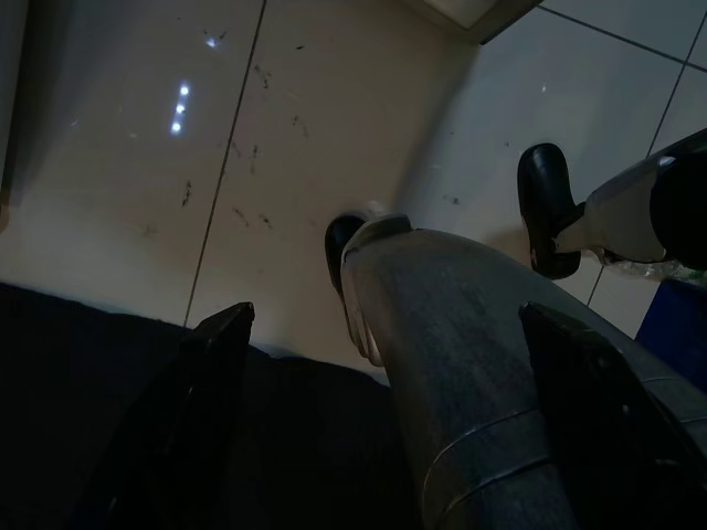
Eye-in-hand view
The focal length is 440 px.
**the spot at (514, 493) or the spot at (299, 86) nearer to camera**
The spot at (514, 493)

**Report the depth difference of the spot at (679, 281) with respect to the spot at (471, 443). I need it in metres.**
Roughly 0.550 metres

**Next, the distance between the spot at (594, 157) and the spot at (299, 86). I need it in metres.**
Roughly 0.427 metres

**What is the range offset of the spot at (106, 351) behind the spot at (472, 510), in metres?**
Roughly 0.483 metres

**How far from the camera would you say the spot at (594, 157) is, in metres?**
Roughly 0.624 metres

